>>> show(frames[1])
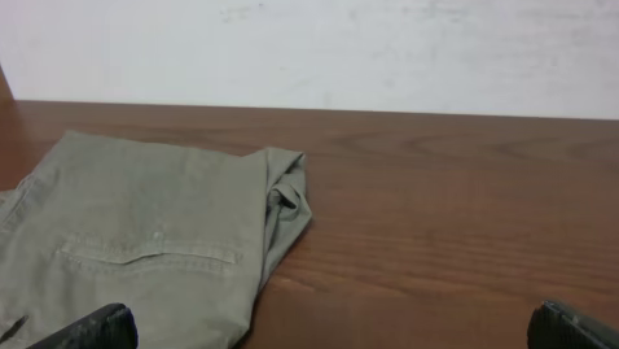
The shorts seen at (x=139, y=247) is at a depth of 325 millimeters.
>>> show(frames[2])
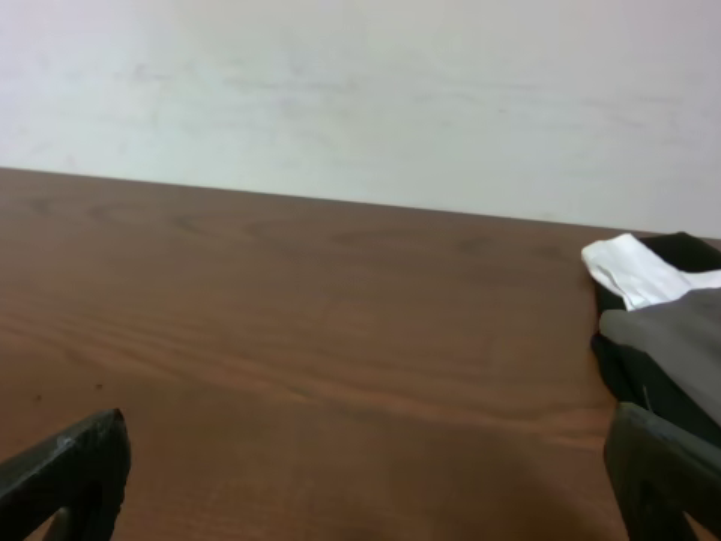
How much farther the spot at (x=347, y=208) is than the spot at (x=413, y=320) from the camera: 196 millimeters.
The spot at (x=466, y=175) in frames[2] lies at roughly 581 millimeters from the camera.
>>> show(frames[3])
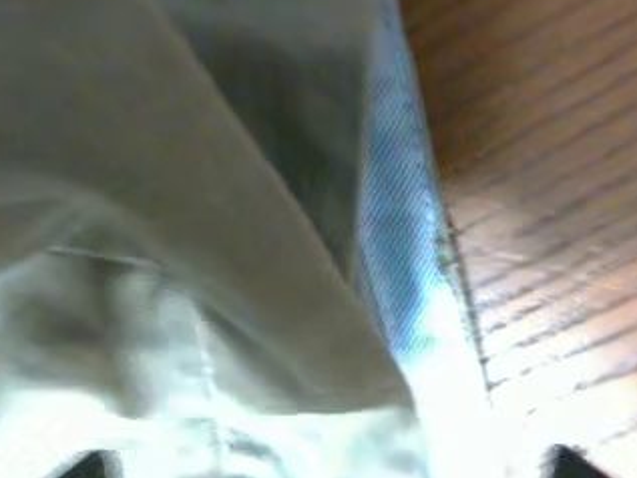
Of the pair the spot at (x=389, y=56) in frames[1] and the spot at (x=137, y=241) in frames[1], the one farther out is the spot at (x=389, y=56) in frames[1].
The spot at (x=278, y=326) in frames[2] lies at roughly 401 millimeters from the camera.
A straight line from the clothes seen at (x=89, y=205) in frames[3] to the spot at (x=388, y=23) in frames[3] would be 67 millimeters long.
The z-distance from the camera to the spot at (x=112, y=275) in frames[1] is 305 millimeters.
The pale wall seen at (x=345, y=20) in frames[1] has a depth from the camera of 547 millimeters.
